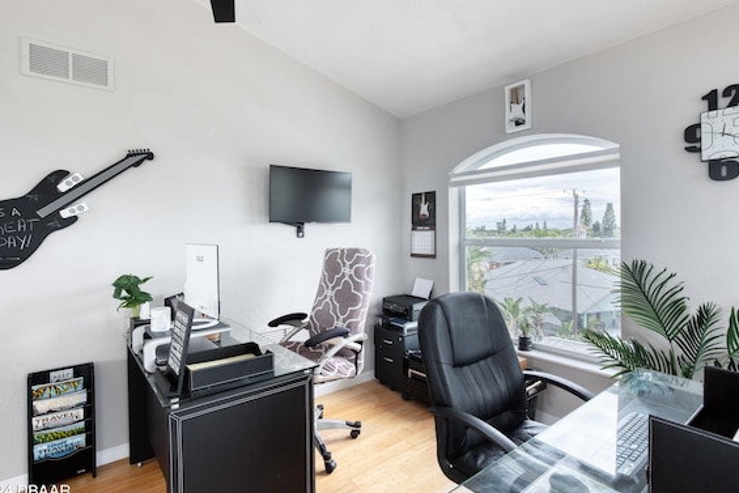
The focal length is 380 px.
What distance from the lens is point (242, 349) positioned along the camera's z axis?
1.71 metres

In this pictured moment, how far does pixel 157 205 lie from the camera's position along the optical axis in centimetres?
262

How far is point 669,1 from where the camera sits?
1892 millimetres

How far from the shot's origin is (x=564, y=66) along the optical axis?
251cm

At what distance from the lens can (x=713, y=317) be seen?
1937mm

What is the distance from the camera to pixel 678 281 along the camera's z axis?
2085mm

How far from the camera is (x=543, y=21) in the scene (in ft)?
7.17

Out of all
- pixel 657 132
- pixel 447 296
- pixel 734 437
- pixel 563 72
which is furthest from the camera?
pixel 563 72

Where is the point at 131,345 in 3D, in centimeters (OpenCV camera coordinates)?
(-124, 52, 206)

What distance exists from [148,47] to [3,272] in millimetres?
1618

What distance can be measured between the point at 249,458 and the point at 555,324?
7.44ft

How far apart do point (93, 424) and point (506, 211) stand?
3175 millimetres

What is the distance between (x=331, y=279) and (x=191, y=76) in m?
1.76

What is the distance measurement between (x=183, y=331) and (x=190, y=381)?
19 cm

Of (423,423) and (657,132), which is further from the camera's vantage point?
(423,423)

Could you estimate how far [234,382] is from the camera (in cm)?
154

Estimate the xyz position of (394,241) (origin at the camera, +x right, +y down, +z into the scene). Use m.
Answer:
(0.26, -0.06, 3.85)

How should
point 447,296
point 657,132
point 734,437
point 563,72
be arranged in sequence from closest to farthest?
1. point 734,437
2. point 447,296
3. point 657,132
4. point 563,72

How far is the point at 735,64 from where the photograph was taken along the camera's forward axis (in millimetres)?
1849

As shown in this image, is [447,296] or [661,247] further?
[661,247]

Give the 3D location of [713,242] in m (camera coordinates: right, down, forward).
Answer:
(1.82, -0.02, 1.95)

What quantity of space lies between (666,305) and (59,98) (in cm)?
372

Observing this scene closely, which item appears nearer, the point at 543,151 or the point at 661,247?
the point at 661,247
